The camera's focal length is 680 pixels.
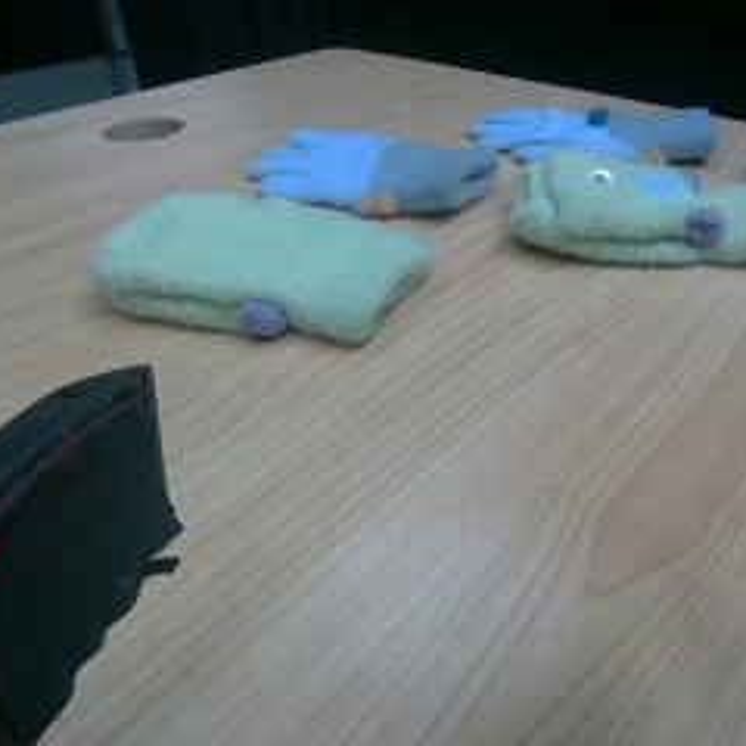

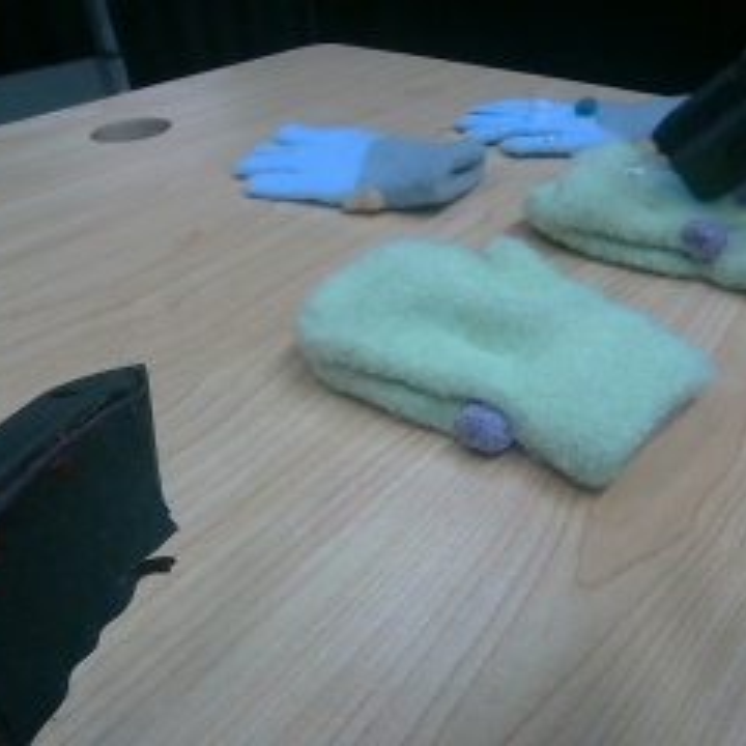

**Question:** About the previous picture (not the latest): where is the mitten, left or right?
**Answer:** Left

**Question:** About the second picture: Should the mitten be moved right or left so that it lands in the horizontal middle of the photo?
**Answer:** Left

